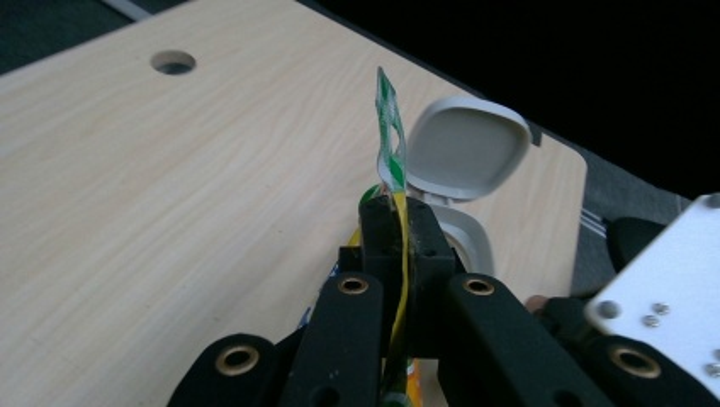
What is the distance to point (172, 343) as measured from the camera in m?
0.264

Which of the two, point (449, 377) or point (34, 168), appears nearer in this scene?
point (449, 377)

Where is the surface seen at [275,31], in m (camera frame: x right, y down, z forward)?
(-0.120, -0.246, 0.524)

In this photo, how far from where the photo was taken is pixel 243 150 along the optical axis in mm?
384

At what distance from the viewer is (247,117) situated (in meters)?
0.412

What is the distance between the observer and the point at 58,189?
12.24 inches

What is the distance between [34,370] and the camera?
23.6 centimetres

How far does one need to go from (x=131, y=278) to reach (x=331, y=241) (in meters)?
0.165

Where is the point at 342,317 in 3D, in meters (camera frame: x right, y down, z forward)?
(-0.003, 0.020, 0.063)

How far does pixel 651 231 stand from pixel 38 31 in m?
1.901

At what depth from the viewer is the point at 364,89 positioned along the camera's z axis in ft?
1.615

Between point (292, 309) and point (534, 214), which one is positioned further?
point (534, 214)

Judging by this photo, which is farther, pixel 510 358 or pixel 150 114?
pixel 150 114

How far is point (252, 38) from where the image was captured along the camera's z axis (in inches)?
19.68

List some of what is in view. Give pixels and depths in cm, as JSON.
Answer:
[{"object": "snack pouch", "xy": [405, 270], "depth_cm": 8.5}, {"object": "table", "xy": [170, 185], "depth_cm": 33.9}, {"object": "grey flip-lid container", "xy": [462, 160], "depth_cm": 25.3}]

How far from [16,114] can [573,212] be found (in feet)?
1.977

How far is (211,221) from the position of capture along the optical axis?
328mm

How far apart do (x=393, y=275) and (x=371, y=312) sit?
0.022m
